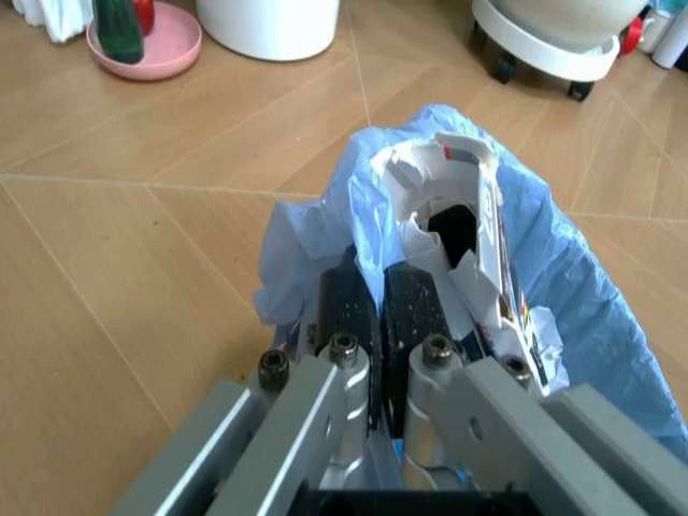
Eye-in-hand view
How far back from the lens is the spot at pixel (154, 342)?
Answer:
16.6 in
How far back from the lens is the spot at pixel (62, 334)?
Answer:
16.1 in
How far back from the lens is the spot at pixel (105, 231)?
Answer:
19.1 in
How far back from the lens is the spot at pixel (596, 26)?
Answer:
31.4 in
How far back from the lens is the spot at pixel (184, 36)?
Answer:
28.4 in
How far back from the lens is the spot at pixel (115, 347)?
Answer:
16.2 in
